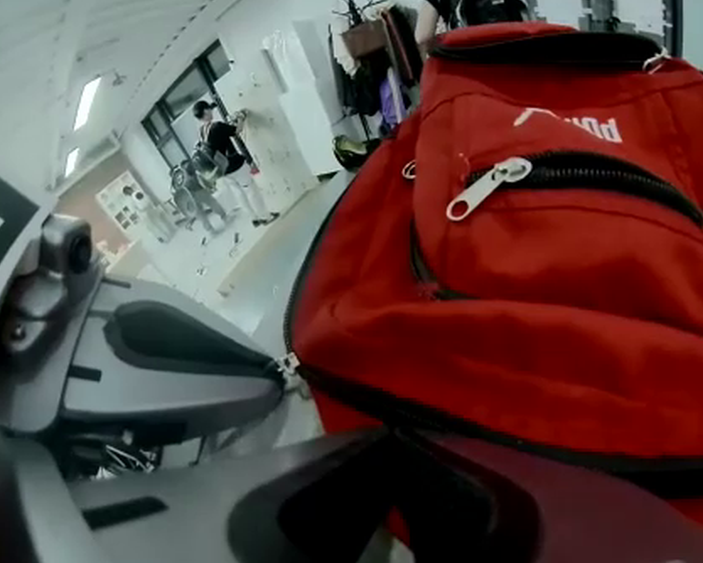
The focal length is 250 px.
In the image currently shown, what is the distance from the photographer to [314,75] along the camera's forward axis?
2145 mm

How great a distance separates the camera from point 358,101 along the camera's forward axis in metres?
2.183

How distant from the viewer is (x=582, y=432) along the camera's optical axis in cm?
6.5

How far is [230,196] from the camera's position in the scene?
3.195 m

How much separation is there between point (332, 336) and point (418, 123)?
0.239 meters

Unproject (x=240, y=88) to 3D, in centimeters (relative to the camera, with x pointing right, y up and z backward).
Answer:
(-129.1, 213.3, -246.1)

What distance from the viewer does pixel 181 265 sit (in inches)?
122.31

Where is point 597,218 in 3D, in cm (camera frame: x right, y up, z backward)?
(9.8, 2.9, -7.5)

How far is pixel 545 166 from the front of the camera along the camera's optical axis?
9.2 cm

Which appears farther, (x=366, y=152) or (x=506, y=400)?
(x=366, y=152)

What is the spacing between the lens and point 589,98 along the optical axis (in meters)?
0.114

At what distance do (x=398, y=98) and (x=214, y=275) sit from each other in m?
2.512

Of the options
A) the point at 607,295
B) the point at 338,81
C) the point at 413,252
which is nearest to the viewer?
the point at 607,295

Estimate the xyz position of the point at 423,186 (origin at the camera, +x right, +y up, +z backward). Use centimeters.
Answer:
(4.3, 5.9, -14.9)

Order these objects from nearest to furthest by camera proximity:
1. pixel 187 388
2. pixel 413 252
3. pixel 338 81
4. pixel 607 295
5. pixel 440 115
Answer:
pixel 607 295
pixel 187 388
pixel 413 252
pixel 440 115
pixel 338 81

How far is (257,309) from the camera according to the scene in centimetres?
176.5

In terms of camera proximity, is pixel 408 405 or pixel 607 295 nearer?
pixel 607 295

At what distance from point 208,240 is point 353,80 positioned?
104.37 inches

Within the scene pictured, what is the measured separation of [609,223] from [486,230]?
54 millimetres

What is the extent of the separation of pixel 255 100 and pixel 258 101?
0.048 meters

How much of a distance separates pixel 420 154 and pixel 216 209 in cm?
372.9

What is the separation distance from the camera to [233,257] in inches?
110.45
